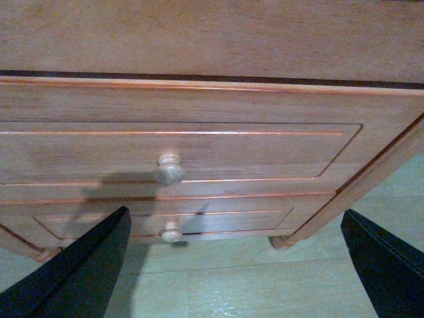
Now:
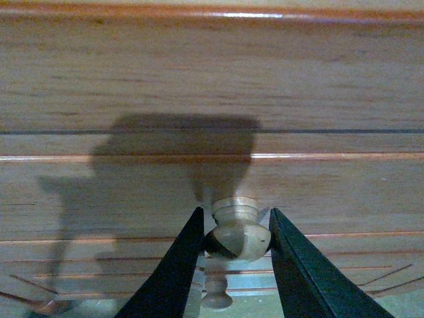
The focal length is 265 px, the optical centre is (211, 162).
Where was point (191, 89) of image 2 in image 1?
[143, 107]
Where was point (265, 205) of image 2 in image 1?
[183, 158]
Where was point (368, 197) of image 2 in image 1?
[235, 155]
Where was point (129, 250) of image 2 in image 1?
[114, 191]
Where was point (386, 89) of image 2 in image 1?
[217, 108]
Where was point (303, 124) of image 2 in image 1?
[189, 120]
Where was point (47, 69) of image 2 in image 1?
[91, 100]
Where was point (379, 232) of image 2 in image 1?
[256, 179]
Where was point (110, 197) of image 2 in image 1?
[108, 153]
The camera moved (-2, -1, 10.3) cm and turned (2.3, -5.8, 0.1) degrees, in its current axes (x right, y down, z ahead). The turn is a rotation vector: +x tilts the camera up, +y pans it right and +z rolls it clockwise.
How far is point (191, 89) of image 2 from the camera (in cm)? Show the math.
In image 1: (143, 107)
Lens distortion: small
Without the rotation = (143, 107) rotated by (-2.3, 5.8, -0.1) degrees = (171, 119)
Shift in y = 119 - 89 = 30 px
Pixels from centre = 119 - 162 = -43 px
Depth = (focal length * move down - pixels from centre * move ahead) / shift = (265 * (-1) - (-43) * 10.3) / 30 = (-265 - (-442.9)) / 30 = 177.9 / 30 = 5.9 cm
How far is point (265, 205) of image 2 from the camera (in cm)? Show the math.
In image 1: (183, 158)
Lens distortion: small
Without the rotation = (183, 158) rotated by (-2.3, 5.8, -0.1) degrees = (210, 169)
Shift in x = 210 - 265 = -55 px
Pixels from centre = 210 - 211 = -1 px
Depth = (focal length * move right - pixels from centre * move ahead) / shift = (265 * (-2) - (-1) * 10.3) / (-55) = (-530 - (-10.3)) / (-55) = -519.7 / (-55) = 9.4 cm
